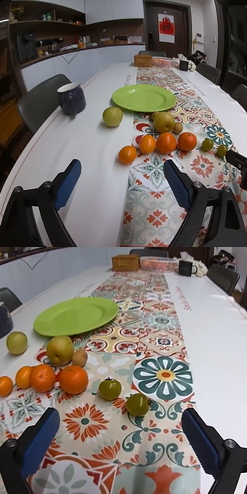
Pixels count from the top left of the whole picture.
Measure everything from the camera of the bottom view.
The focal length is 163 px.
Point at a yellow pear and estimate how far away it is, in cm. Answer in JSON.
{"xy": [60, 350], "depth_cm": 24.2}
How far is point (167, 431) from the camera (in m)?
0.174
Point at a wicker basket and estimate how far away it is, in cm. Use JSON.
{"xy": [126, 263], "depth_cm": 85.7}
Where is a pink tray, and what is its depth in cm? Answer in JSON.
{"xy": [159, 263], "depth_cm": 83.8}
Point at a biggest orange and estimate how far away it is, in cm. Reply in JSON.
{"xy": [73, 379], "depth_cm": 20.4}
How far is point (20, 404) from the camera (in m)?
0.207
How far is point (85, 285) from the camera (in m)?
0.664
